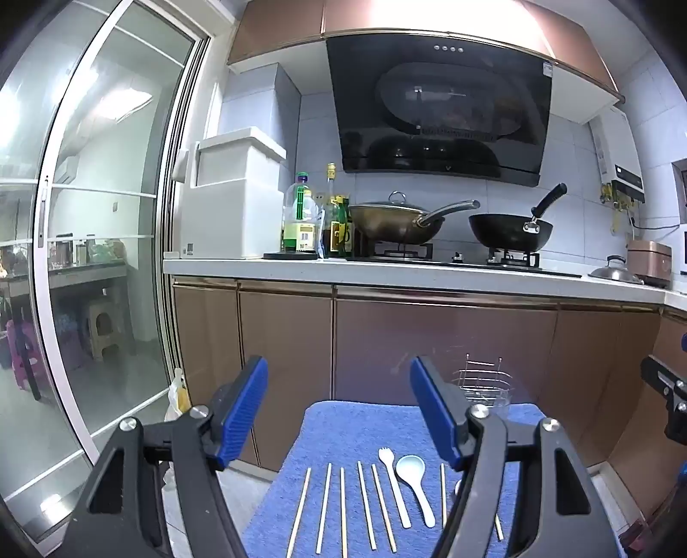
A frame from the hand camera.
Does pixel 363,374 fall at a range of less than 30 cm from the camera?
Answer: No.
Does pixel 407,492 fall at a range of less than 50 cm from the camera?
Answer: Yes.
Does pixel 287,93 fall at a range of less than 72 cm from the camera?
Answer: No.
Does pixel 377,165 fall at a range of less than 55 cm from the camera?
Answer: No.
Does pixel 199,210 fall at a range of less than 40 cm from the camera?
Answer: No.
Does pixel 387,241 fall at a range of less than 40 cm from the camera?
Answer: No.
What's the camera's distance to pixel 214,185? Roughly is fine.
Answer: 63 cm.
